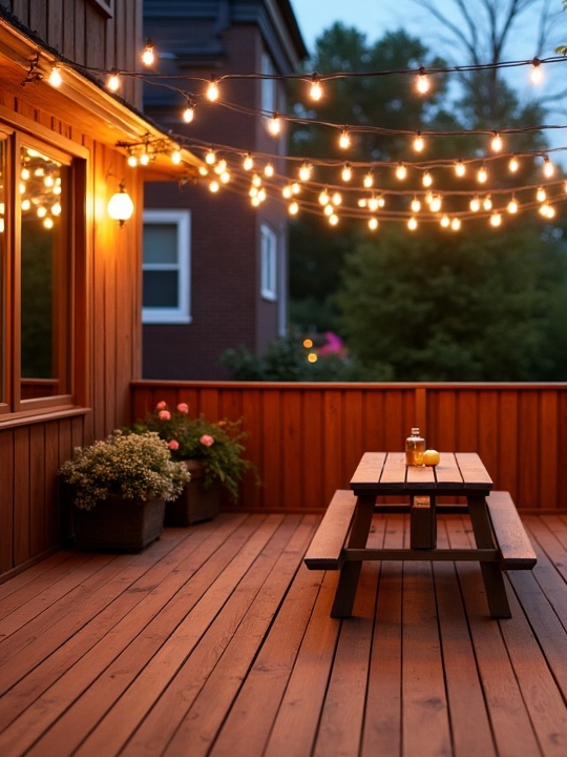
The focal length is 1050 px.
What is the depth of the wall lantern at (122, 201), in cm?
750.0
